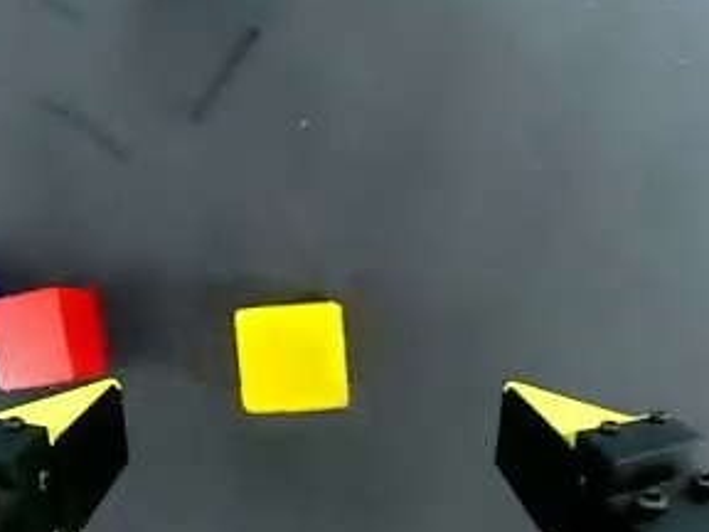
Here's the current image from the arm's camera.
[INFO] farther target (the loose yellow cube at (291, 355), the surface at (688, 375)): surface at (688, 375)
[INFO] camera-nearest of the surface at (370, 176) and the red cube at (45, 333): red cube at (45, 333)
[INFO] the surface at (16, 190) camera depth (millimetres): 168
[INFO] 3D dist the red cube at (45, 333) to the loose yellow cube at (291, 355) (millimetres): 76
[INFO] depth to the surface at (614, 153) (millimetres): 188
[INFO] camera depth of the surface at (668, 25) (millimetres): 197
